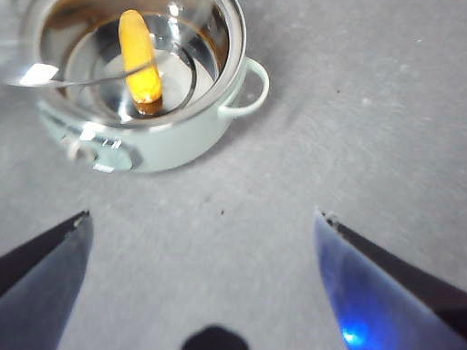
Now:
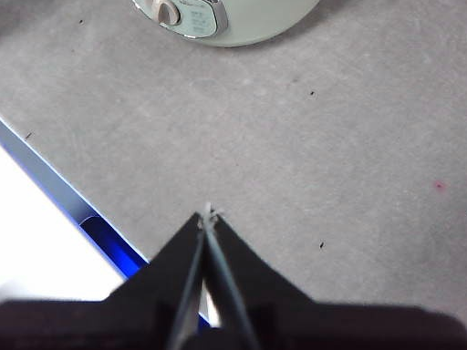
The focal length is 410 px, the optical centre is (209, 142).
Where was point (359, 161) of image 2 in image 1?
[266, 278]
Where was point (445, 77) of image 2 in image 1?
[333, 195]
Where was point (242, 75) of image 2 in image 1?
[158, 196]
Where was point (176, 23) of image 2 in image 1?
[93, 160]
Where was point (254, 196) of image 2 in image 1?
[171, 321]
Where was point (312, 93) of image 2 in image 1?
[222, 212]
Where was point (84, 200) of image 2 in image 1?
out of view
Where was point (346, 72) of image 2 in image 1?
[251, 192]
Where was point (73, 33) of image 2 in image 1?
out of view
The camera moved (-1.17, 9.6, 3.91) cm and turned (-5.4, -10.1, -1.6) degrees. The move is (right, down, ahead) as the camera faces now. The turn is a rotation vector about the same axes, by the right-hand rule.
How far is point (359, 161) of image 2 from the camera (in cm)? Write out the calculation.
Match in image 1: (266, 278)
Lens distortion: small
Corrected for the turn = (266, 278) rotated by (5.4, 10.1, 1.6) degrees = (336, 243)
Parallax in y = 243 − 161 = 82 px
Pixels from centre = 243 − 142 = 101 px
Depth = (focal length × move down − pixels from centre × move ahead) / parallax = (410 × 9.6 − 101 × 3.91) / 82 = (3936 − 394.91) / 82 = 3541.09 / 82 = 43.2 cm
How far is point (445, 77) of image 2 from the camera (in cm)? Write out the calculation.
Match in image 1: (333, 195)
Lens distortion: small
Corrected for the turn = (333, 195) rotated by (5.4, 10.1, 1.6) degrees = (415, 163)
Parallax in y = 163 − 77 = 86 px
Pixels from centre = 163 − 142 = 21 px
Depth = (focal length × move down − pixels from centre × move ahead) / parallax = (410 × 9.6 − 21 × 3.91) / 86 = (3936 − 82.11) / 86 = 3853.89 / 86 = 44.8 cm
